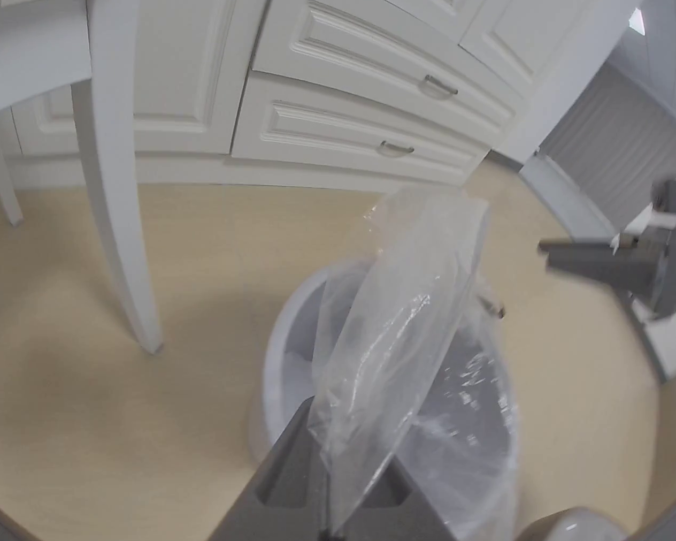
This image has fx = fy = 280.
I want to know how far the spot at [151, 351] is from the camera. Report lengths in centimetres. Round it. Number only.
32

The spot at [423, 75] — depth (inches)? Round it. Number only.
19

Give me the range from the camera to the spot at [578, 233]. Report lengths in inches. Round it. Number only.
74

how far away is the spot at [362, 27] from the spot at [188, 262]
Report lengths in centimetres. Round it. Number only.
50

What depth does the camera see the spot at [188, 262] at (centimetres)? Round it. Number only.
43

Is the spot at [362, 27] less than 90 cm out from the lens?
Yes.

